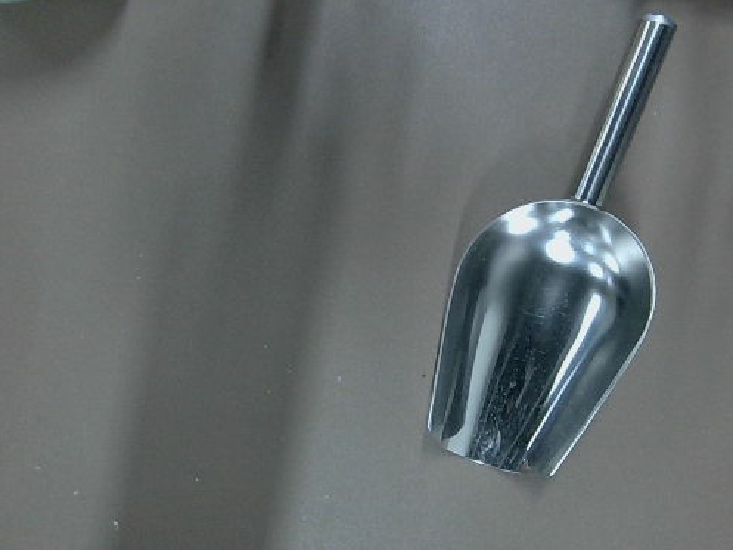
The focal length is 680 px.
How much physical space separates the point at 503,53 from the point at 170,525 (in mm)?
313

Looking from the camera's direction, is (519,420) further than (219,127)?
No

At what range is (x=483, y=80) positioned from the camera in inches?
14.57

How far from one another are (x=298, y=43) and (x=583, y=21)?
15.7cm

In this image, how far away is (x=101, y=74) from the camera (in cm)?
37.8

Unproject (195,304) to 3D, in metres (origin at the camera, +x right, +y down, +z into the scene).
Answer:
(-0.092, 0.016, 0.375)

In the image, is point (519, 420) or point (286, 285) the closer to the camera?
point (519, 420)

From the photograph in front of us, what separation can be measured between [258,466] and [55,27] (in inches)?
10.35

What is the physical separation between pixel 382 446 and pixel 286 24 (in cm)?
23.6

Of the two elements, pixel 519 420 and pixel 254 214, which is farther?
pixel 254 214

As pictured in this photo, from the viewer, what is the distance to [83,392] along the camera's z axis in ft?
1.235

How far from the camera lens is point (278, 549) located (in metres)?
0.372

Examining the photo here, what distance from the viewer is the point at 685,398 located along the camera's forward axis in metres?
0.363

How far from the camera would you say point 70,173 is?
14.88 inches

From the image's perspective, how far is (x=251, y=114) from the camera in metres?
0.375

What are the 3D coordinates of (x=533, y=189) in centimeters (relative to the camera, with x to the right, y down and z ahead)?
(9.1, -4.7, 36.9)

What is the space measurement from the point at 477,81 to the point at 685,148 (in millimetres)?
120

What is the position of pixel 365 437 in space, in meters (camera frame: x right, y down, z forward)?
(-0.001, 0.088, 0.371)

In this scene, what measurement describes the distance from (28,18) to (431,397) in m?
0.300

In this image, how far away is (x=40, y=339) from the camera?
378mm

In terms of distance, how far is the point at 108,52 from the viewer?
1.239 ft
